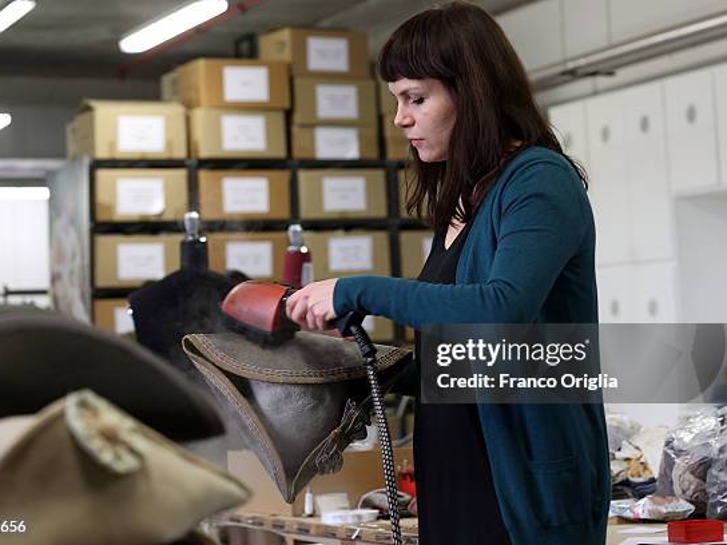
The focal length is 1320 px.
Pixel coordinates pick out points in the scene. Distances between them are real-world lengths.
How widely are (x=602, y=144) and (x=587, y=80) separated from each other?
0.80 meters

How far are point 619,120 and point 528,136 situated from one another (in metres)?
5.07

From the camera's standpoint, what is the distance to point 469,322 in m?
1.48

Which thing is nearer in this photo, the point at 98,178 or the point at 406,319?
the point at 406,319

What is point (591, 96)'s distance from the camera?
7.07 metres

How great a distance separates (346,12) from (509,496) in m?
7.38

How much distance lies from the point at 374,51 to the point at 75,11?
2060 millimetres

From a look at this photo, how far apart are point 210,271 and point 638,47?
376 centimetres

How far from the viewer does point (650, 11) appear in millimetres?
6573

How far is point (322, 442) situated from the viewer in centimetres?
146

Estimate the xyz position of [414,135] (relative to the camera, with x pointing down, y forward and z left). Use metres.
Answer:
(-0.18, 1.70, -0.07)

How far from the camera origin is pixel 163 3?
8.47 metres

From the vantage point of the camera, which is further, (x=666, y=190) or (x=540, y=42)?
(x=540, y=42)

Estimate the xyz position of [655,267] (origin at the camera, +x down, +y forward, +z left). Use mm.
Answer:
(-23, 6401, -1417)

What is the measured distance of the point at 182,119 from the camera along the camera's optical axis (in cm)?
726

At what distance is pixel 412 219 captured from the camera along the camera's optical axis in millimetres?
7778

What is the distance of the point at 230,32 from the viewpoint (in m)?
9.20

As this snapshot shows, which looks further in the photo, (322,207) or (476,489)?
(322,207)

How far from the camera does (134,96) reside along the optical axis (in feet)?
33.4

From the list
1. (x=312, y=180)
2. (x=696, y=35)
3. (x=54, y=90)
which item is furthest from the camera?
(x=54, y=90)

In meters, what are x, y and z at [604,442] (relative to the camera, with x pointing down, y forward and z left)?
(0.21, 1.62, -0.30)

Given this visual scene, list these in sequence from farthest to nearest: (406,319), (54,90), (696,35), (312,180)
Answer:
(54,90), (312,180), (696,35), (406,319)

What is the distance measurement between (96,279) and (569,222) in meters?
5.79
